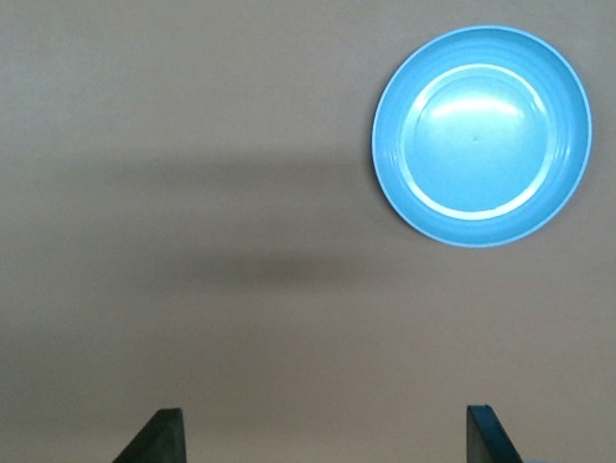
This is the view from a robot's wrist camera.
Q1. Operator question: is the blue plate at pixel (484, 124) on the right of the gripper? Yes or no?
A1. Yes

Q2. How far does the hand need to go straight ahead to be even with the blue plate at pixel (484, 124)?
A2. 11.8 in

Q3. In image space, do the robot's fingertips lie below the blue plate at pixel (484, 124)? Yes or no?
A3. Yes

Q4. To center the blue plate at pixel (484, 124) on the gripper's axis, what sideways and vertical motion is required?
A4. Right by 5.1 in; up by 5.2 in

